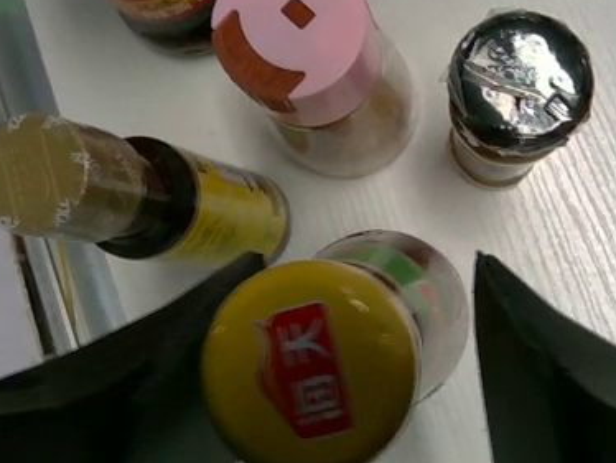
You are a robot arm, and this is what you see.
How far away from the viewer does the spot at pixel (430, 93) sit?
A: 19.5 cm B: 28.2 cm C: 40.8 cm
B: 28.2 cm

How far away from the viewer does the spot at pixel (201, 414) sit?
A: 19.2 cm B: 10.6 cm C: 5.9 cm D: 34.8 cm
B: 10.6 cm

How far away from the viewer does the spot at pixel (229, 353) sit?
A: 10.2 cm B: 17.4 cm
A: 10.2 cm

How far away from the viewer does the spot at pixel (88, 170) sit?
A: 14.9 cm B: 8.7 cm C: 5.1 cm D: 3.0 cm
A: 14.9 cm

How far away from the viewer does the spot at pixel (129, 363) sit?
A: 8.7 cm B: 4.2 cm
A: 8.7 cm

